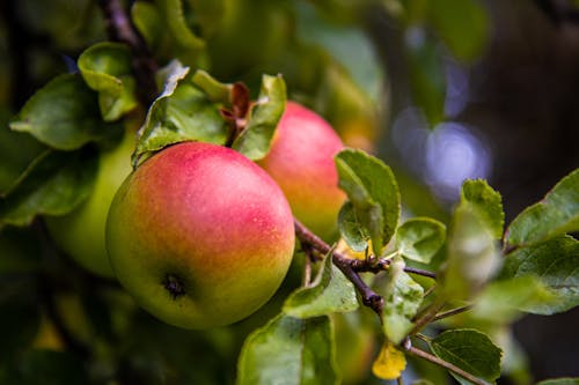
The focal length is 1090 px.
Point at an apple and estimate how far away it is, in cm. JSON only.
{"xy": [199, 235], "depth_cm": 40.4}
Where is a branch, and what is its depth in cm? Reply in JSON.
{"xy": [342, 266], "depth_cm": 43.3}
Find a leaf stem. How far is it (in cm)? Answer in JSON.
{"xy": [452, 312], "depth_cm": 42.0}
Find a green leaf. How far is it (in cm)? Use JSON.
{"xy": [371, 194], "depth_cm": 43.0}
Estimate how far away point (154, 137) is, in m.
0.443
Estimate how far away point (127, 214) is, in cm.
41.4
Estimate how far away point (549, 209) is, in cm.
41.6
